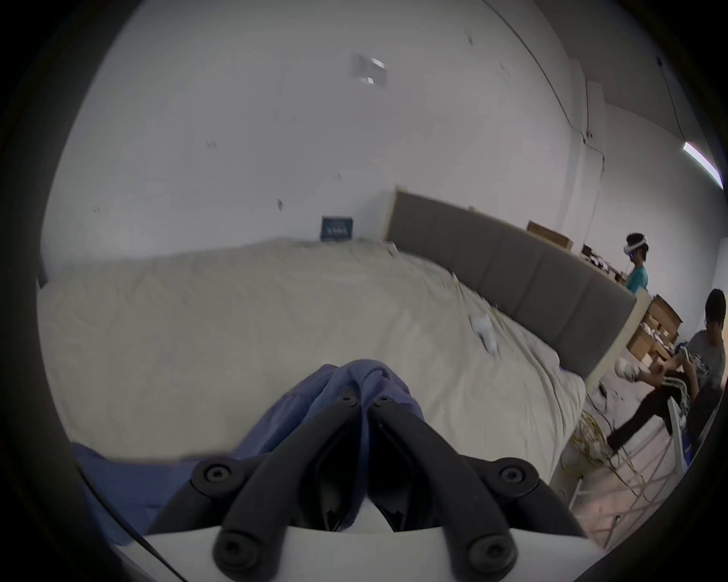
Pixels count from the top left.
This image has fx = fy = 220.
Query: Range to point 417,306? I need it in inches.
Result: 22.1 in
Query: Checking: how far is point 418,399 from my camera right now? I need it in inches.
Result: 13.1 in
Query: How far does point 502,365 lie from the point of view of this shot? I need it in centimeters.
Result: 42.7 cm
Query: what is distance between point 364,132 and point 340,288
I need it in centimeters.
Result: 86.5 cm
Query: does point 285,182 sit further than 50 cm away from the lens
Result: yes
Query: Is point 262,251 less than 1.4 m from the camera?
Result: yes
